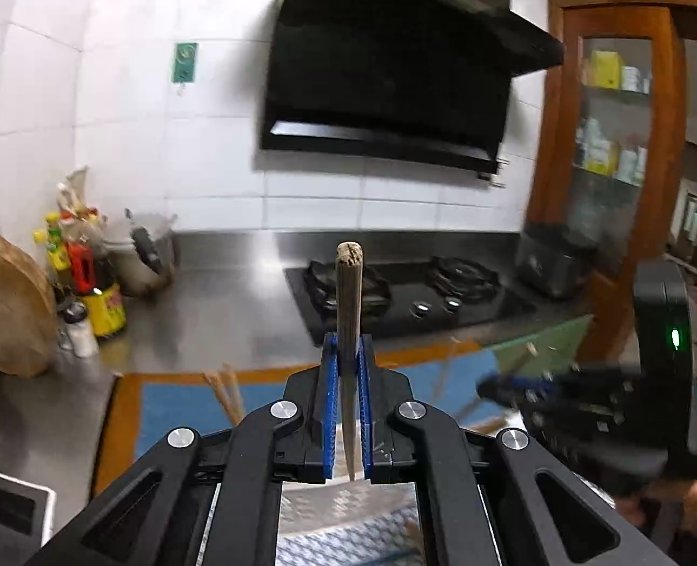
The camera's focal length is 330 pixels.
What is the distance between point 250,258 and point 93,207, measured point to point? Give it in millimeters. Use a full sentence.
The straight-line distance between point 250,258 and point 93,207 is 573 millimeters.
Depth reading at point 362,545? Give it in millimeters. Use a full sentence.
The distance between the camera and point 362,545 comes out to 315 millimeters.
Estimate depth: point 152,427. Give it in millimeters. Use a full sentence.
Point 152,427 is at a depth of 421 millimeters.
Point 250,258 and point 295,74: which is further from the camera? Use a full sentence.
For point 250,258 versus point 295,74, the deeper object is point 250,258.
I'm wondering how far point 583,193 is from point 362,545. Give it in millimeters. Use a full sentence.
In the real scene, point 362,545 and point 583,193 are separated by 1477 millimeters, point to point.
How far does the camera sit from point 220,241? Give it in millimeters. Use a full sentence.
The camera sees point 220,241 at a depth of 1004 millimeters.
